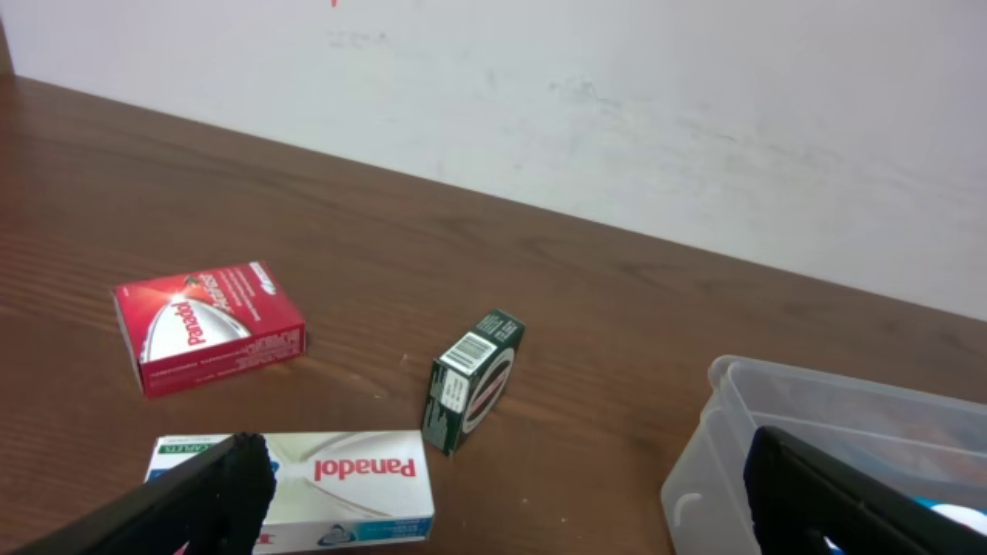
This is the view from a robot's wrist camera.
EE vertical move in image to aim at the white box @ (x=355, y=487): Down.
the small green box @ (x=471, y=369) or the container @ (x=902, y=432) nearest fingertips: The small green box.
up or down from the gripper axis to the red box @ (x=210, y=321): Down.
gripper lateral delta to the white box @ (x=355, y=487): Left: 0.065 metres.
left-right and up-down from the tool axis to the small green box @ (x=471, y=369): Left: 0.013 metres and down: 0.085 metres.
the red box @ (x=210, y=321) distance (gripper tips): 0.255 metres.
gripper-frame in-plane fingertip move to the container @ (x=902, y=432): Right: 0.233 metres and down: 0.132 metres.
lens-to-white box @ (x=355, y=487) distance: 0.230 metres.
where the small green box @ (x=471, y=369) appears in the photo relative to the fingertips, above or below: Above.
